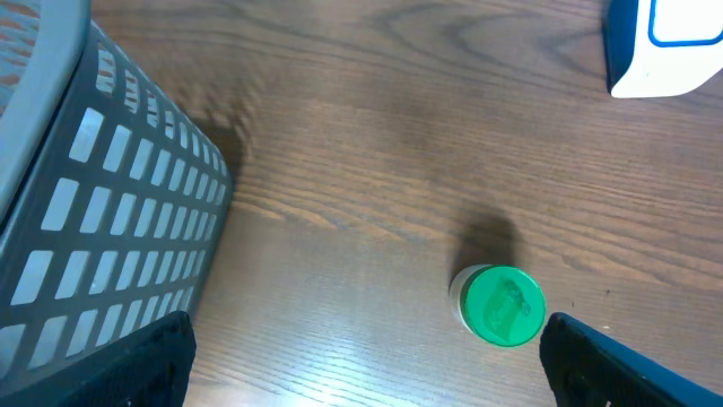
Q: The grey basket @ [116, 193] right of the gripper? (Y/N)
A: N
Q: Is the grey basket beyond where the jaws end up after a 8 cm advance along their pointing direction? (Y/N)
A: Y
